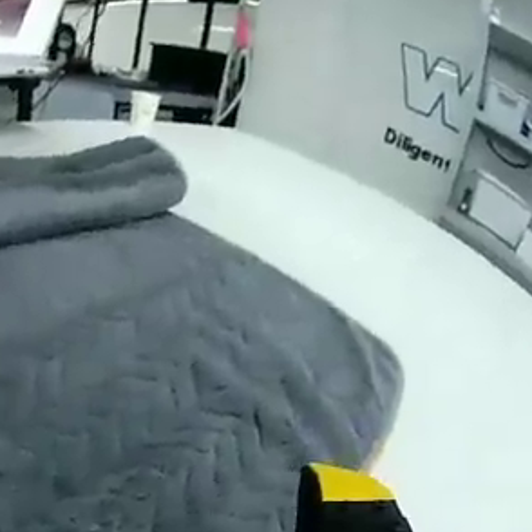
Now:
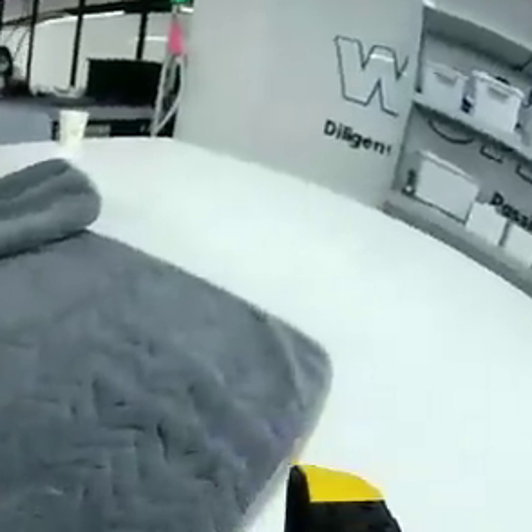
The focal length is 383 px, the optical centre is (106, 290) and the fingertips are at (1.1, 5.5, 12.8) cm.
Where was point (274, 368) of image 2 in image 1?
[355, 368]
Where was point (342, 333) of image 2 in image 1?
[410, 341]
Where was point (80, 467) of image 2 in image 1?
[183, 450]
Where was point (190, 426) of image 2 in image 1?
[284, 417]
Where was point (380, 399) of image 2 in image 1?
[443, 411]
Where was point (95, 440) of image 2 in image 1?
[194, 424]
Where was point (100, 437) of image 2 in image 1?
[199, 421]
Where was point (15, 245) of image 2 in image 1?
[102, 218]
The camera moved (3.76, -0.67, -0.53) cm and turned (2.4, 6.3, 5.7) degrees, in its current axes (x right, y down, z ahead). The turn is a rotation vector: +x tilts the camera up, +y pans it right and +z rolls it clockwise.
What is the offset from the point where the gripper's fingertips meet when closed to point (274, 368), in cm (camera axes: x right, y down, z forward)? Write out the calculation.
Same point in image 1: (355, 368)
Lens distortion: too large to triangulate
Depth ≈ 25.0 cm
Right of the camera ≈ 12.0 cm
Down from the camera ≈ 5.5 cm
Offset = (right, down, depth) - fingertips = (12.0, 5.5, 25.0) - (1.1, 5.5, 12.8) = (10.9, 0.0, 12.2) cm
Between the fingers? no
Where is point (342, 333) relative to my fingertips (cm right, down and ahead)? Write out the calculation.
Same point in image 1: (410, 341)
Lens distortion: too large to triangulate
Depth ≈ 29.8 cm
Right of the camera ≈ 21.5 cm
Down from the camera ≈ 3.9 cm
Offset = (right, down, depth) - fingertips = (21.5, 3.9, 29.8) - (1.1, 5.5, 12.8) = (20.4, -1.6, 17.0) cm
Between the fingers? no
